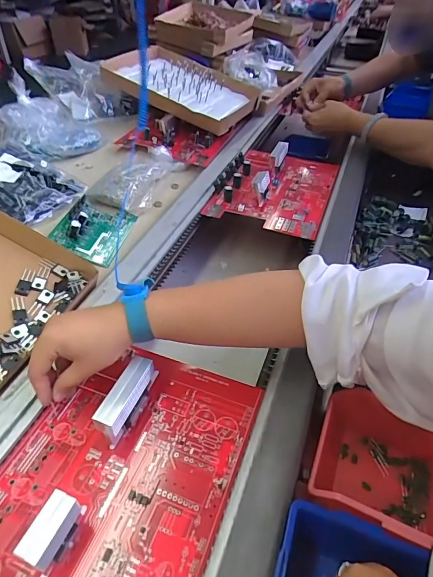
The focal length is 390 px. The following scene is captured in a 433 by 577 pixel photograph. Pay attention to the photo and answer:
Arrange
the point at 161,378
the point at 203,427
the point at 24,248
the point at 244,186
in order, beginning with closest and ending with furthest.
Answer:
the point at 203,427 < the point at 161,378 < the point at 24,248 < the point at 244,186

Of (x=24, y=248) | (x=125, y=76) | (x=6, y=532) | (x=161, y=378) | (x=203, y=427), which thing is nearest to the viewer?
(x=6, y=532)

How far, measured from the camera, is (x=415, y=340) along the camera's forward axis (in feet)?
0.982

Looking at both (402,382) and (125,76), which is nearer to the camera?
(402,382)

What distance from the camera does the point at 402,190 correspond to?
0.864m

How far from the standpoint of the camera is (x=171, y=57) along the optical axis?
1018 mm

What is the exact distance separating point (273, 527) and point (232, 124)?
2.637ft

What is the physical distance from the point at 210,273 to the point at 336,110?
464mm

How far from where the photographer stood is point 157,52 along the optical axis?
1021 millimetres

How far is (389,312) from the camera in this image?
317 millimetres

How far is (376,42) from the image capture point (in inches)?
72.71

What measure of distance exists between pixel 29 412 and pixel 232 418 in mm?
200

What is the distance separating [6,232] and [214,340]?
0.342m

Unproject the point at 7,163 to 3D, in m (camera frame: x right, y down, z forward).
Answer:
(-0.350, -0.210, 0.655)

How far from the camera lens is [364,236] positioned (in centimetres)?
69.8

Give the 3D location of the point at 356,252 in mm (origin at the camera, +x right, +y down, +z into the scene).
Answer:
(239, -62, 669)

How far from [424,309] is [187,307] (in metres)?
0.204

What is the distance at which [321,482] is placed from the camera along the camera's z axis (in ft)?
1.306

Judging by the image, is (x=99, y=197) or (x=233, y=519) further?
(x=99, y=197)

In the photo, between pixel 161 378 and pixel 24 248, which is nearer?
pixel 161 378

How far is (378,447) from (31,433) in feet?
1.169

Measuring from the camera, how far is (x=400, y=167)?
0.826 m

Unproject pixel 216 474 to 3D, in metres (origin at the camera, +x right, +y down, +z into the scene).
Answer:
(0.000, 0.168, 0.353)
